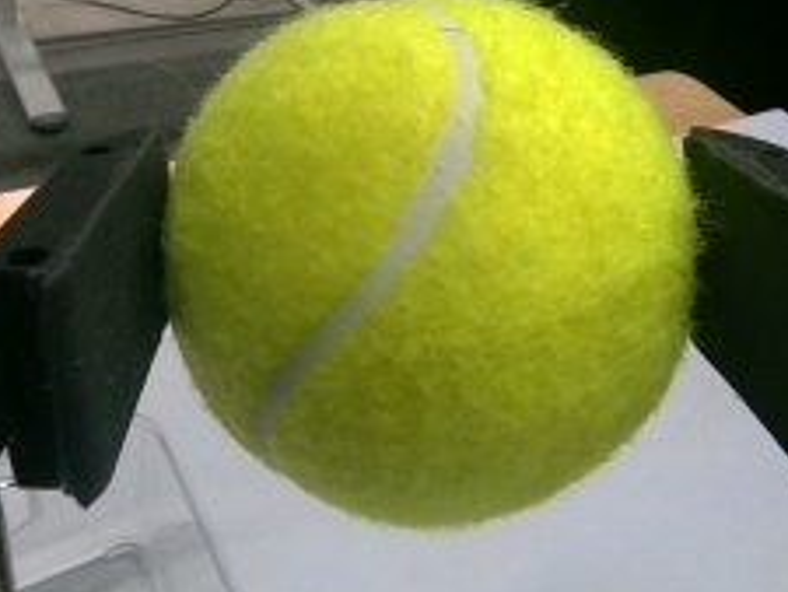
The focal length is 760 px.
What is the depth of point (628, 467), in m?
0.339
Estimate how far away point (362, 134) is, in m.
0.071
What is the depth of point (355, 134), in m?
0.071
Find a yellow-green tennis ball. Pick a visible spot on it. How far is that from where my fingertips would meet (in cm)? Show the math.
Where the fingertips would meet: at (408, 212), depth ≈ 10.8 cm
Yellow-green tennis ball: at (429, 229), depth ≈ 6.9 cm
Forward = object depth - fingertip depth = 6.9 - 10.8 = -3.9 cm
Right of the fingertips ≈ 0.0 cm
Down from the fingertips ≈ 0.3 cm
Distance = √(forward² + right² + down²) = √((-3.9)² + 0.0² + 0.3²) = 3.9 cm
